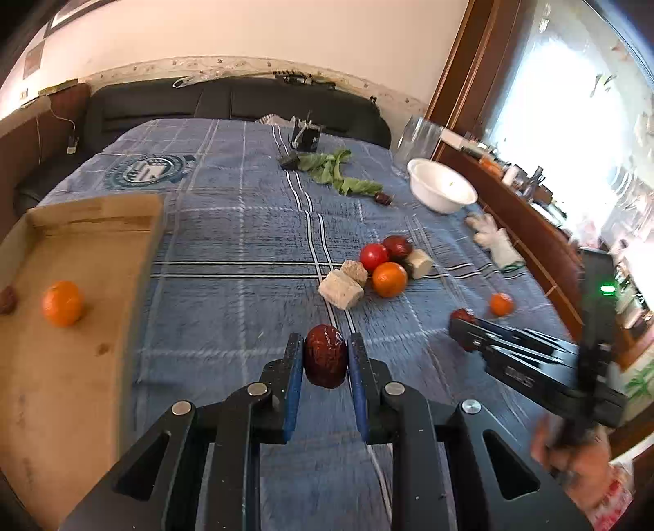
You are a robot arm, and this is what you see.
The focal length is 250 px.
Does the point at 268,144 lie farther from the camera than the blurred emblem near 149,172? yes
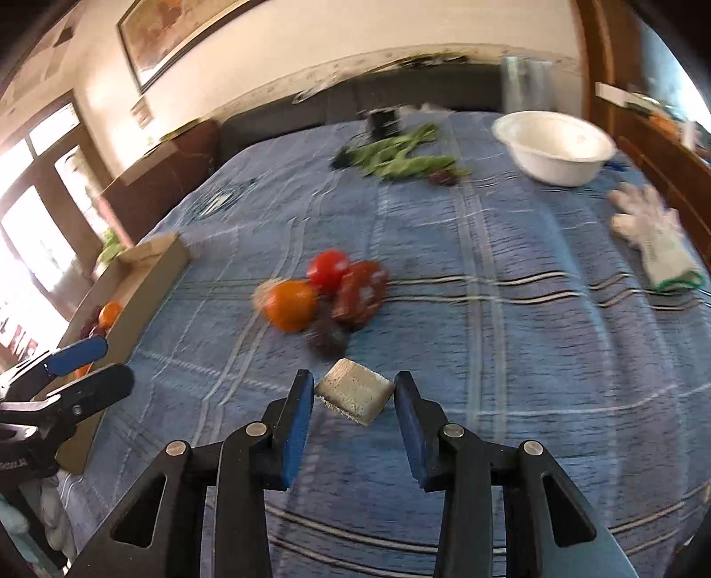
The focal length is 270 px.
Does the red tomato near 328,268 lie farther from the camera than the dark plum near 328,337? yes
